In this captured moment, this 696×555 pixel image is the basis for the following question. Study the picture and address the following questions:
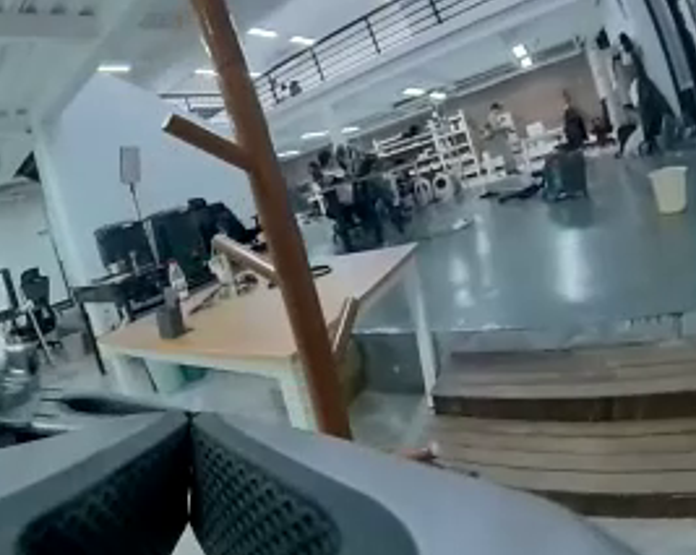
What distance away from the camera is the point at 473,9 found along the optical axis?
231.80 inches

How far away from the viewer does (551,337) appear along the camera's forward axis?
1.69 meters

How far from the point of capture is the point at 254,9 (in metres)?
5.24

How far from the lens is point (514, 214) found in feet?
12.77

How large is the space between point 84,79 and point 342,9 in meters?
5.57

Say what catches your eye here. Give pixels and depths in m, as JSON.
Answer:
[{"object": "coat rack", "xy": [248, 131], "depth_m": 0.319}]

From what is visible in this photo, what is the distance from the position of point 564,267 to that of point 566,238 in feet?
1.90

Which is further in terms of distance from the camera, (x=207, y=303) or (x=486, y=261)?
(x=486, y=261)

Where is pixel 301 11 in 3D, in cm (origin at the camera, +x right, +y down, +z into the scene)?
(-58.3, -497.1, 652.6)

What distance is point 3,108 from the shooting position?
271.0cm

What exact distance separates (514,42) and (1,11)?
7.93 meters

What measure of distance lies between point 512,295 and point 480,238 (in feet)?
4.62

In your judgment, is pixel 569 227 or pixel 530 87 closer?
pixel 569 227

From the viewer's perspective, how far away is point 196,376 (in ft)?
9.16

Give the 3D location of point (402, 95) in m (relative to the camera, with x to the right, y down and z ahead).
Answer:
(1.189, -3.412, 7.345)

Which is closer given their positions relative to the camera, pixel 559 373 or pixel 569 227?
pixel 559 373

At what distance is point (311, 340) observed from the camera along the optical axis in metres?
0.37

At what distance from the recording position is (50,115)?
9.952ft
